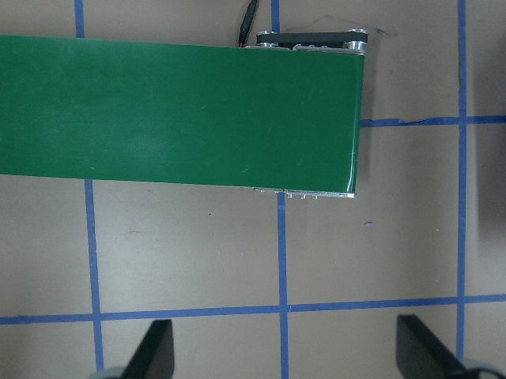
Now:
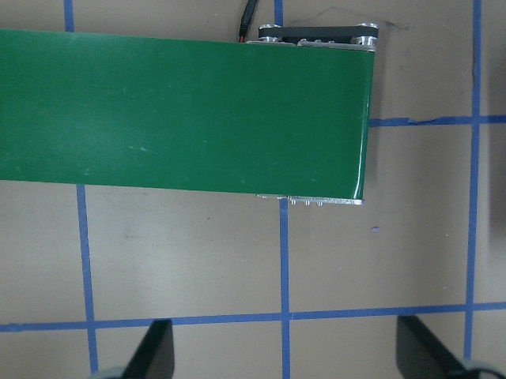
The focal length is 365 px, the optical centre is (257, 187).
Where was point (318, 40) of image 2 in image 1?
[312, 45]
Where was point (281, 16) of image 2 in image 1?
[277, 24]
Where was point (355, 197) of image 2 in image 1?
[348, 191]
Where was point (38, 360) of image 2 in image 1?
[45, 352]
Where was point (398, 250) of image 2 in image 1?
[390, 245]
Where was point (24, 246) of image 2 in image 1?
[34, 241]
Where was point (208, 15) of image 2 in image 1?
[209, 23]
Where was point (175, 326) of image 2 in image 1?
[177, 319]
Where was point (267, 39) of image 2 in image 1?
[265, 44]
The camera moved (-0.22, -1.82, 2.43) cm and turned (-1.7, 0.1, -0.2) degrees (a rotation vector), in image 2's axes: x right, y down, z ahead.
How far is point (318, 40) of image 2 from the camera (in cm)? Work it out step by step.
Match in image 1: (312, 45)
Lens distortion: small
Corrected for the turn = (312, 45) rotated by (1.7, -0.1, 0.2) degrees = (313, 33)
Shift in y = 33 - 40 = -7 px, too small to triangulate
Depth by eye ≈ 38.1 cm
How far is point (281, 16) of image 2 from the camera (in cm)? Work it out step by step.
Match in image 1: (277, 24)
Lens distortion: small
Corrected for the turn = (277, 24) rotated by (1.7, -0.1, 0.2) degrees = (277, 11)
Shift in y = 11 - 16 = -5 px, too small to triangulate
Depth by eye ≈ 43.6 cm
